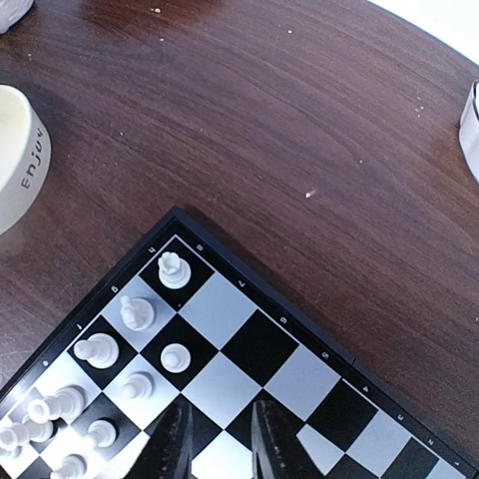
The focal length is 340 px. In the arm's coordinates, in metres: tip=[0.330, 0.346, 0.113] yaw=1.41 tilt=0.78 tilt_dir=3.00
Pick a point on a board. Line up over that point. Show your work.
Board: at (254, 346)
Spot straight below the gripper: (224, 393)
Gap right in the picture ≈ 0.016 m
Gap up in the picture ≈ 0.025 m
Picture right, in the arm's axes = (cos(yaw), sin(yaw)) = (cos(1.41), sin(1.41)) = (0.160, 0.987)
Picture up, in the arm's axes = (-sin(yaw), cos(yaw)) = (-0.987, 0.160)
Move = gap right × picture right + gap up × picture up = 0.016 × (0.160, 0.987) + 0.025 × (-0.987, 0.160) = (-0.022, 0.020) m
New position = tip + move = (0.330, 0.346) + (-0.022, 0.020) = (0.308, 0.366) m
Length of the move = √((-0.022)² + 0.020²) = 0.030 m
Lined up already (within 0.02 m)? 0.030 ≥ 0.02, so no
